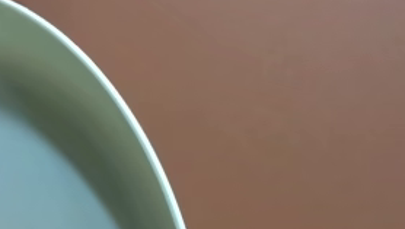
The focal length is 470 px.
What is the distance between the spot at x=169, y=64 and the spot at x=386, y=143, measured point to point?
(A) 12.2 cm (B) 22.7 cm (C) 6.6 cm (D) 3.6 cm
(B)

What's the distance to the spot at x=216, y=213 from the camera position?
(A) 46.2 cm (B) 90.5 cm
(A)

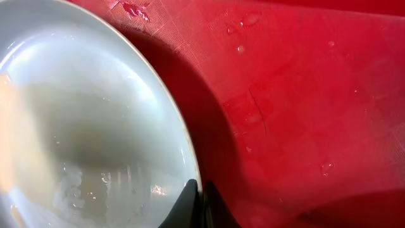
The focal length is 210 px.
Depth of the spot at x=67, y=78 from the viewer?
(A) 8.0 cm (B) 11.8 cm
(B)

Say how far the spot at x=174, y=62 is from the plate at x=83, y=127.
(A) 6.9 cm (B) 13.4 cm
(A)

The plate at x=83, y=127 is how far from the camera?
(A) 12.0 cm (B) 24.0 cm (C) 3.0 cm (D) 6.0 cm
(A)

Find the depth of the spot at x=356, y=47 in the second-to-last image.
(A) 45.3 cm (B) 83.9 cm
(A)

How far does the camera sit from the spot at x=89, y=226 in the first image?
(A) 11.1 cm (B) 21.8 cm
(A)

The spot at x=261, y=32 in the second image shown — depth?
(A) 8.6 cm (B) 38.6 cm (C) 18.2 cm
(A)

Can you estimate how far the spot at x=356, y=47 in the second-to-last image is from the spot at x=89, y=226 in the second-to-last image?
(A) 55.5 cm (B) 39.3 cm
(B)

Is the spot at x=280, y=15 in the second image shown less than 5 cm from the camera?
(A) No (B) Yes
(A)

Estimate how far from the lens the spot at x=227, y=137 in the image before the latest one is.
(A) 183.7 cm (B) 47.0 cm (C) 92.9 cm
(B)

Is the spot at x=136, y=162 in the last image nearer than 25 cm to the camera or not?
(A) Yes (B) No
(A)

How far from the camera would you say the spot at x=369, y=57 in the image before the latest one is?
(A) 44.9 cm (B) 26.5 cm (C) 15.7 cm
(A)

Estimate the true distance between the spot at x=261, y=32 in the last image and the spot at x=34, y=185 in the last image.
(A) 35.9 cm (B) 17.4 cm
(B)

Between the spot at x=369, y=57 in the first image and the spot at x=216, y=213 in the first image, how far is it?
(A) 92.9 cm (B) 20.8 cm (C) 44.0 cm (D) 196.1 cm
(B)

